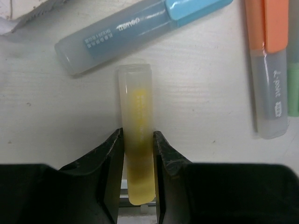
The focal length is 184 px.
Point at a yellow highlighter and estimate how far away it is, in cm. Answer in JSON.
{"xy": [137, 116], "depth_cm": 13.5}
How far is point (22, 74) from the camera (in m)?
0.127
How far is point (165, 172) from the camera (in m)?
0.067
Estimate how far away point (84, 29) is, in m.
0.116
